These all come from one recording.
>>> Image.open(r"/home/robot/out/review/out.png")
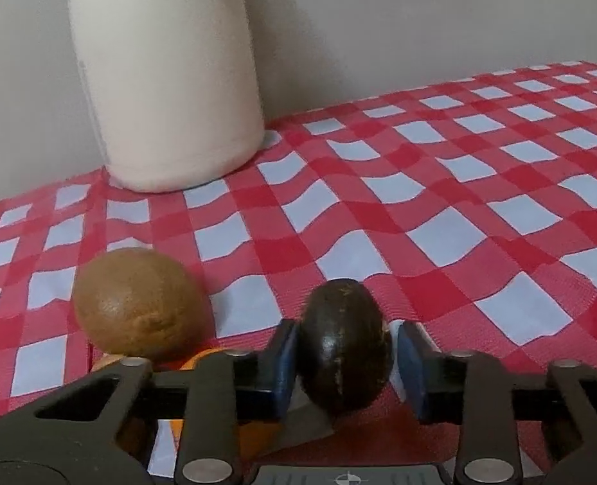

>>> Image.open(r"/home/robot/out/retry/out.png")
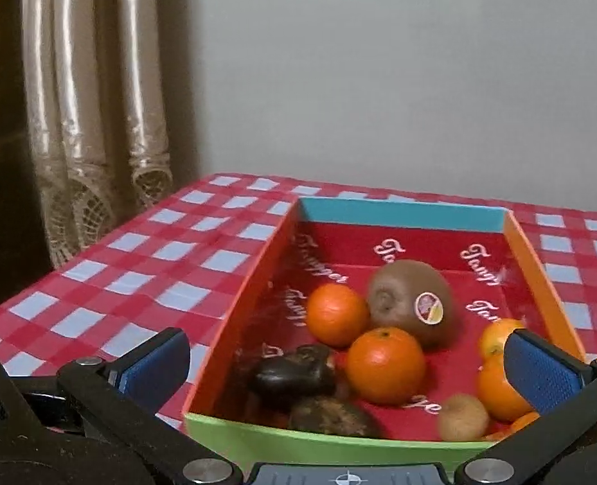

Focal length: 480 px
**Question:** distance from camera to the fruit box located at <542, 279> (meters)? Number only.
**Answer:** 0.249

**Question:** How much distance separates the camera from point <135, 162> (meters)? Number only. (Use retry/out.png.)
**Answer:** 0.631

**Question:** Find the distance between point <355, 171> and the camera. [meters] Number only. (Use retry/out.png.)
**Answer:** 0.607

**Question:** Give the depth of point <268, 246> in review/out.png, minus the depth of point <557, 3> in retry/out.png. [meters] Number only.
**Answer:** -0.186

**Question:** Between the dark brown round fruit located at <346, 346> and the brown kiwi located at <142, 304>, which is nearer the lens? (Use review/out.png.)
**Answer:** dark brown round fruit

